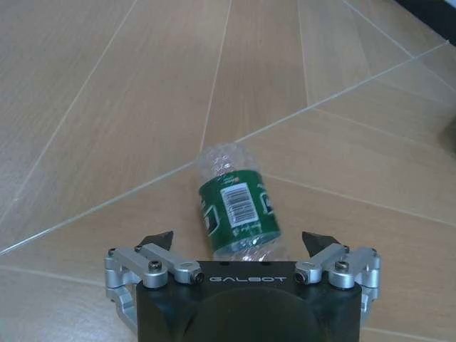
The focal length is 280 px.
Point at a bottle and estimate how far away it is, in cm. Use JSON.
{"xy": [238, 213], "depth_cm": 21.7}
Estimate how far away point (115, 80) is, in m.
0.325
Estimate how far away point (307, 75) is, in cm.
45.2
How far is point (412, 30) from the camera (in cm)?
70.6
